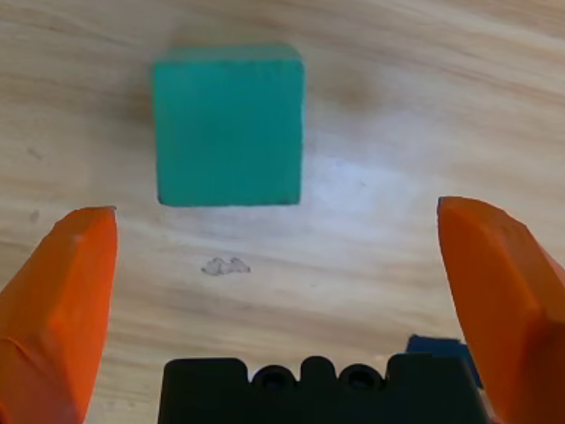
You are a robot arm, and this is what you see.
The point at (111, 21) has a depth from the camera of 17.9 cm.
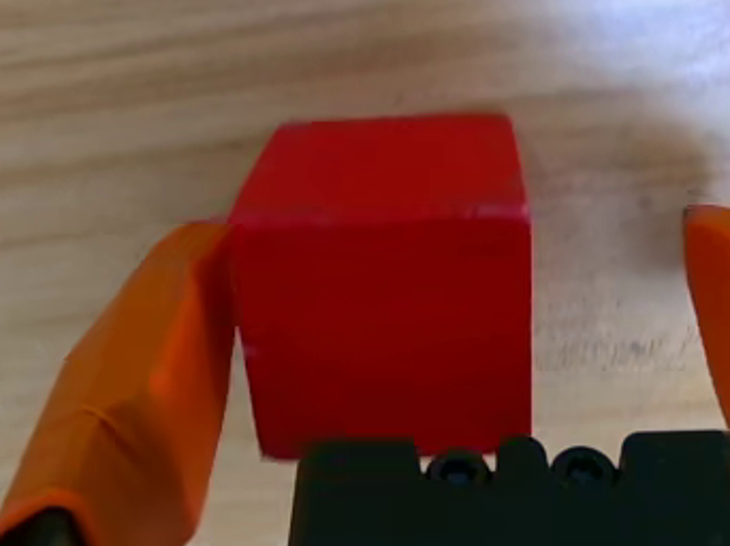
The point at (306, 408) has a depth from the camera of 11.9 cm.
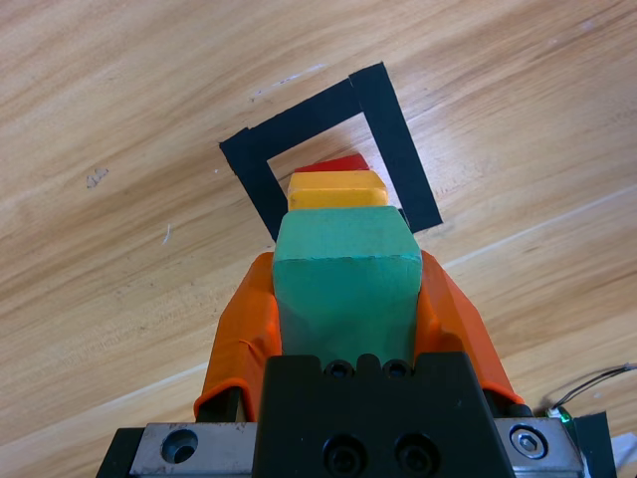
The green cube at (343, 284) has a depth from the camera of 10.8 cm.
